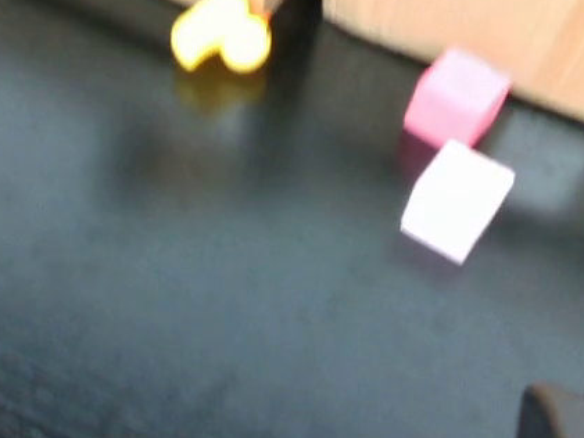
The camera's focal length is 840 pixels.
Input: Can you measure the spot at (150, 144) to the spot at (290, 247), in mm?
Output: 95
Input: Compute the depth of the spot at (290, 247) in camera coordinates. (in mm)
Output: 421
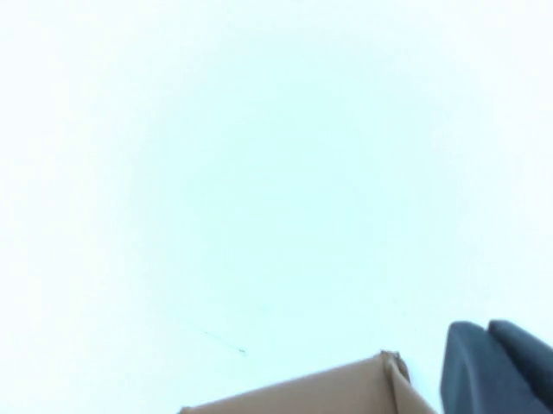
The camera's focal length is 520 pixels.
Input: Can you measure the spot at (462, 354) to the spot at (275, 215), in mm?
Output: 504
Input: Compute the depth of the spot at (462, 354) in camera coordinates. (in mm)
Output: 105
